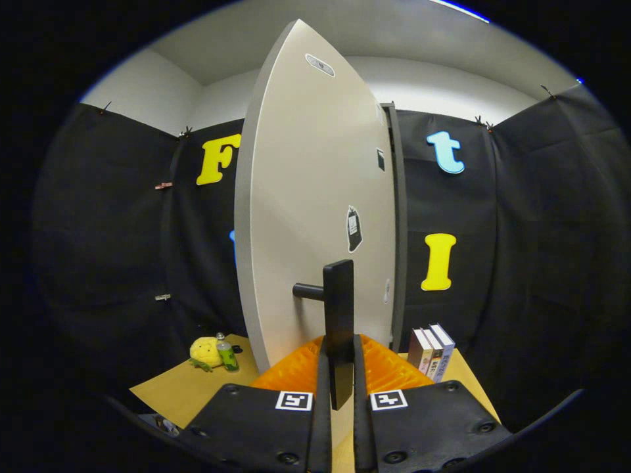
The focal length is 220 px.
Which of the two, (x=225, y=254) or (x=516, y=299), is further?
(x=225, y=254)

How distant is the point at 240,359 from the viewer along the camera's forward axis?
70.0 cm

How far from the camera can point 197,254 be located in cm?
95.9

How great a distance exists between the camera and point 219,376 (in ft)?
1.866

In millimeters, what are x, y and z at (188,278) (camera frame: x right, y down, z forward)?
(-673, 237, 969)

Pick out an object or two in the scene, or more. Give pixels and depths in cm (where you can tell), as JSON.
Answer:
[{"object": "black bar handle", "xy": [338, 309]}, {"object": "small green bottle", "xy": [226, 355], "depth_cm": 58.8}]

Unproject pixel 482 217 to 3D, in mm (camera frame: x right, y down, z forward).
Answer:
(696, -101, 705)

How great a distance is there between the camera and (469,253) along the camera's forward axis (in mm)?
725

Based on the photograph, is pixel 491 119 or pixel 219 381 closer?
pixel 219 381

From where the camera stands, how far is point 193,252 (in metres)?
0.961

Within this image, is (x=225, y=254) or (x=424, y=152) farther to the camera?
(x=225, y=254)

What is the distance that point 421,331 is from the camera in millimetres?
534

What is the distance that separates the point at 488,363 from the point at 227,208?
153.9 centimetres

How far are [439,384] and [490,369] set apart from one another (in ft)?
3.608

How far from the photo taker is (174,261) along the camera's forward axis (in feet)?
3.226

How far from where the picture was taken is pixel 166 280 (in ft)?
3.201

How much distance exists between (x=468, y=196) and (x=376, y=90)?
2.491 feet

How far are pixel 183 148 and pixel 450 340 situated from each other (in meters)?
1.623
